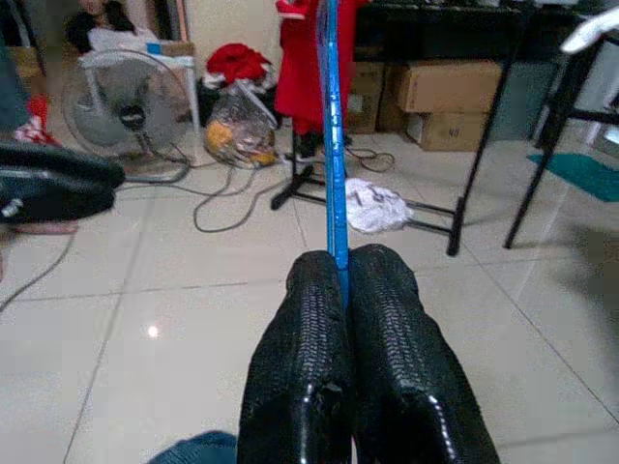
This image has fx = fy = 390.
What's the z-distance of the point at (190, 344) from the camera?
36.6 inches
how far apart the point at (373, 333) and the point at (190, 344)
37.4 inches
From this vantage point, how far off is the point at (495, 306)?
40.4 inches
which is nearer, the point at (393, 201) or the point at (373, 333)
the point at (373, 333)
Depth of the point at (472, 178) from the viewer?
48.5 inches
